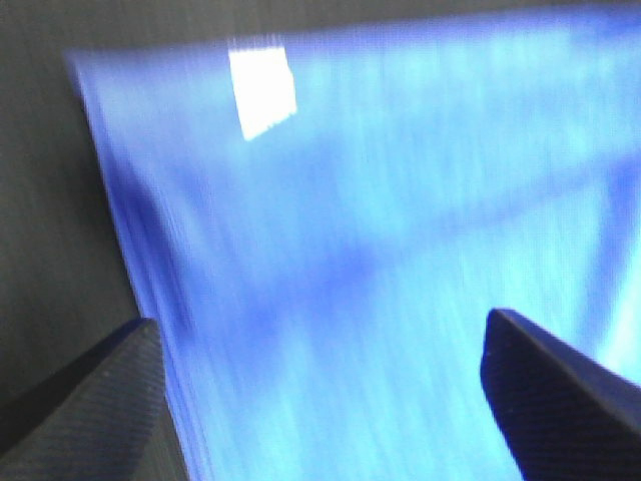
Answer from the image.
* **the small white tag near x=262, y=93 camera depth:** 8.2 inches
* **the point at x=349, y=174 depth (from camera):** 8.7 inches
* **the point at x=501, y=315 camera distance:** 4.4 inches
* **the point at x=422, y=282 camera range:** 9.0 inches
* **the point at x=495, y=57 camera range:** 10.4 inches
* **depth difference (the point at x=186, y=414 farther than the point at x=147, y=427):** 2.8 inches
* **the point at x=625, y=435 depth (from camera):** 2.7 inches
